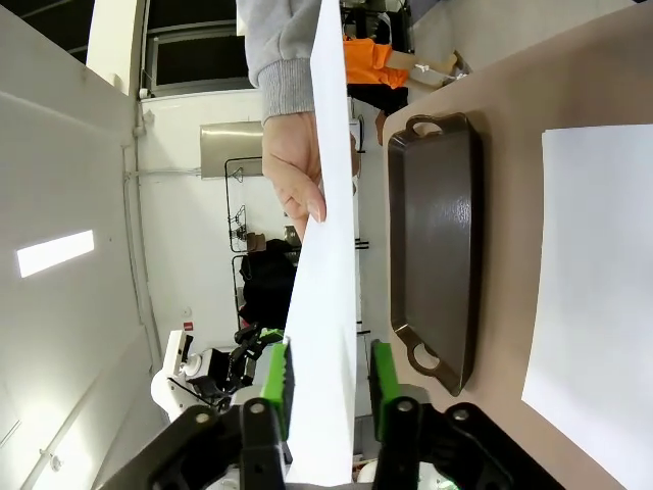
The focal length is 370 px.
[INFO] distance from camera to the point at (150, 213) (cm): 379.0
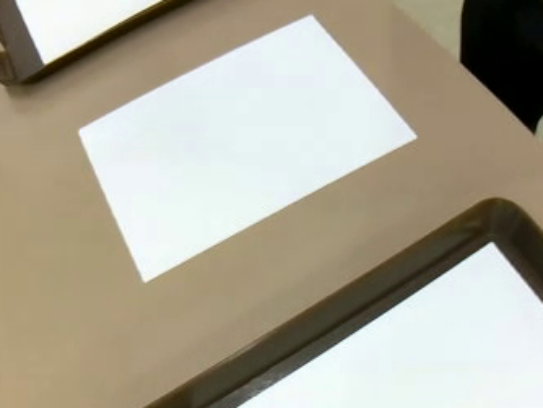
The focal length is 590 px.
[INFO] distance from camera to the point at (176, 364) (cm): 48.3
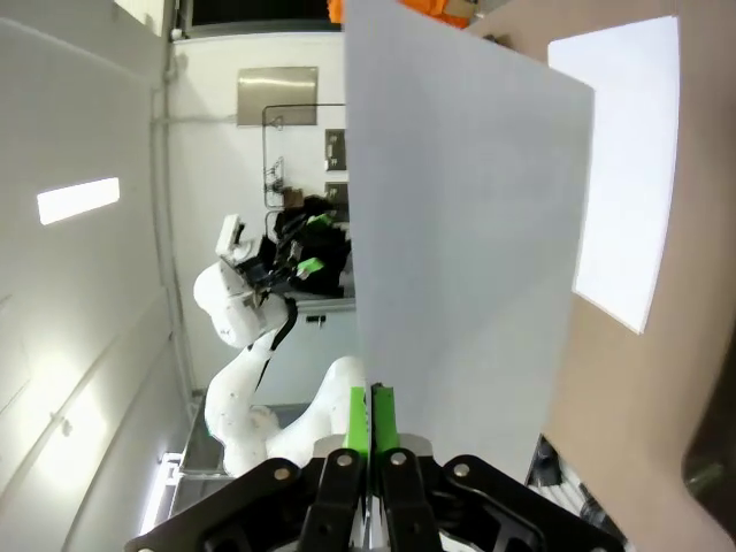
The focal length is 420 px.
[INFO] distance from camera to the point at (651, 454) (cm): 30.8
